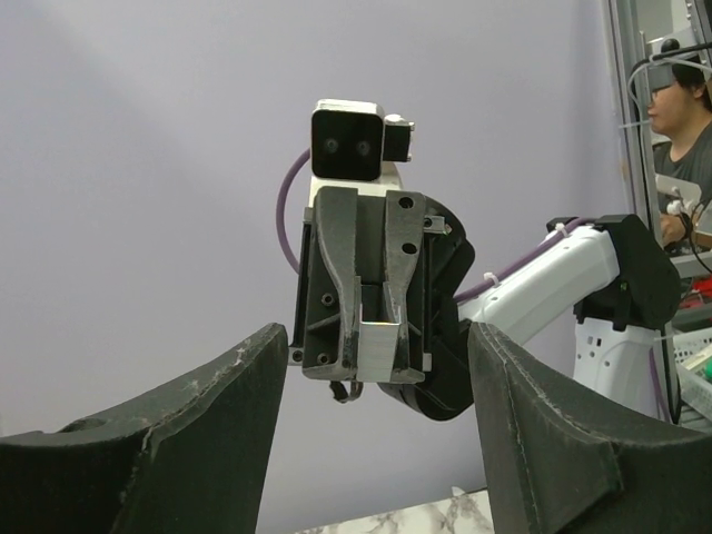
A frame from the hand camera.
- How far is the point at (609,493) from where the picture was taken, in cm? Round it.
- Roughly 5 centimetres.
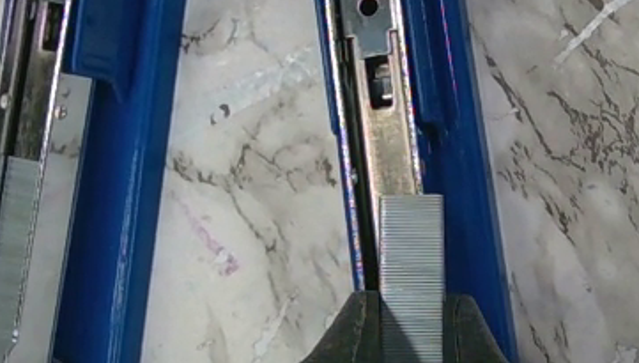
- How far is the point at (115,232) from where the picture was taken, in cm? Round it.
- Roughly 20 centimetres.
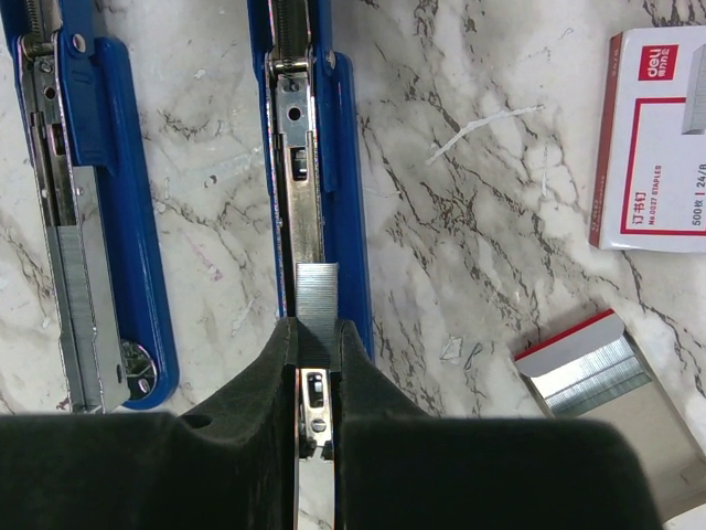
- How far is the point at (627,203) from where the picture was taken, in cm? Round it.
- Roughly 16 centimetres.
